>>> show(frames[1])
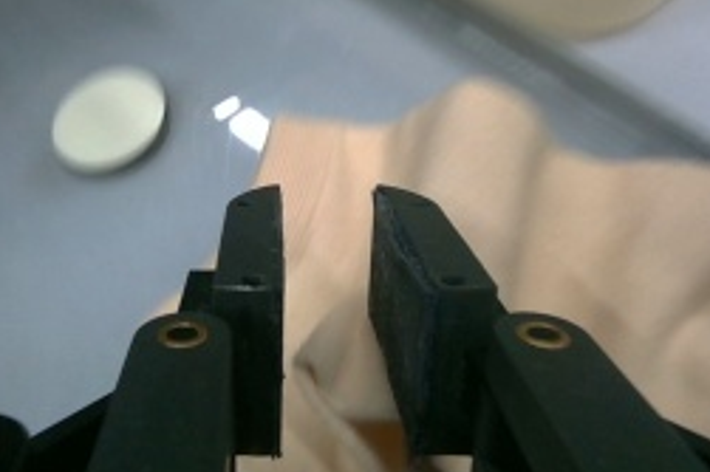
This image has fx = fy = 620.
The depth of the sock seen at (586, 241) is 11 cm.
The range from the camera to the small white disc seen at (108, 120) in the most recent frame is 18 cm.
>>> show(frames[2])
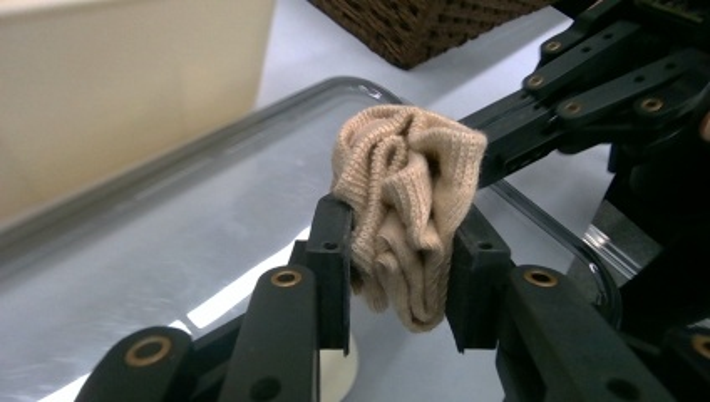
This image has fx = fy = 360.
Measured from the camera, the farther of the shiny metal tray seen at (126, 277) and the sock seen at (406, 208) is the shiny metal tray.
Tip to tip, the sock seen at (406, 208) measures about 5 cm.
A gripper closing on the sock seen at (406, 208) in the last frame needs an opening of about 3 cm.
